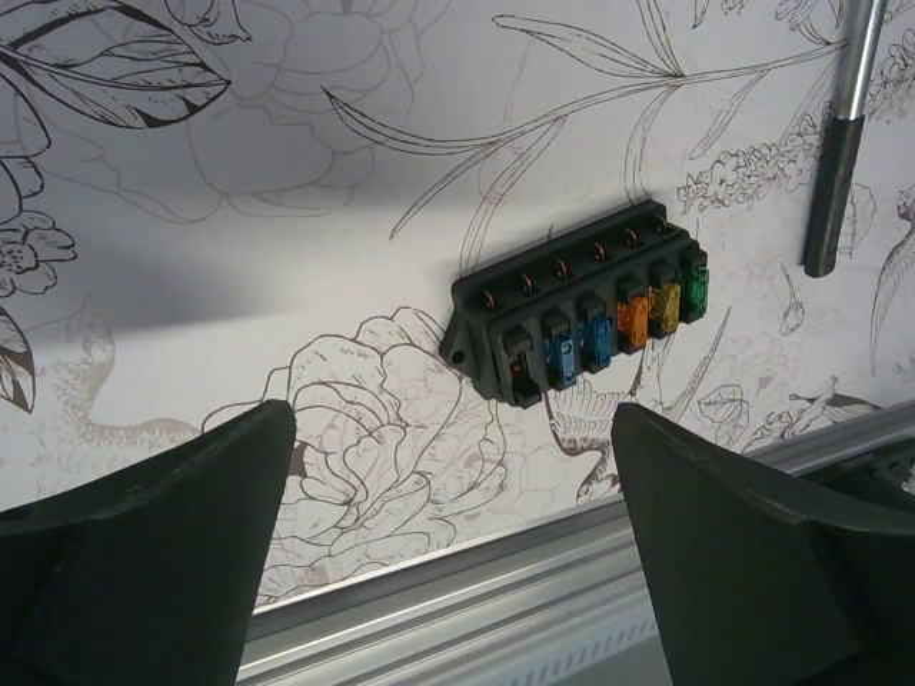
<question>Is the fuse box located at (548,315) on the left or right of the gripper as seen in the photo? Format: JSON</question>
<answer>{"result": "right"}</answer>
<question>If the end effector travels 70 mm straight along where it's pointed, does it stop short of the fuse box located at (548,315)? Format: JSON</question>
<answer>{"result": false}</answer>
